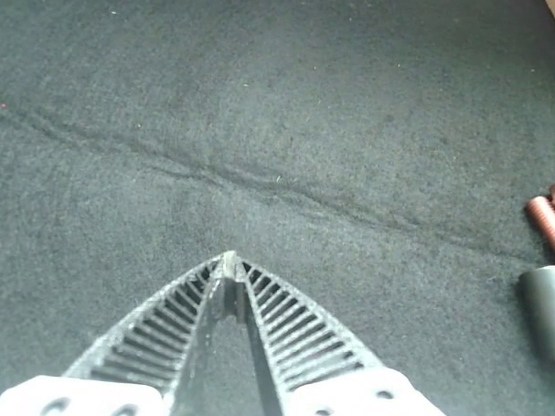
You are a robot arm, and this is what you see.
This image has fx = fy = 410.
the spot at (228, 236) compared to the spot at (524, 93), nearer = the spot at (228, 236)
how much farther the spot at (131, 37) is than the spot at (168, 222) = 43 millimeters
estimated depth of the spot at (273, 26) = 227 millimeters
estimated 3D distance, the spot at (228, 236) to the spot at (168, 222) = 26 millimeters
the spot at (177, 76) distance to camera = 208 millimeters
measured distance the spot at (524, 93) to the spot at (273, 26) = 138 millimeters
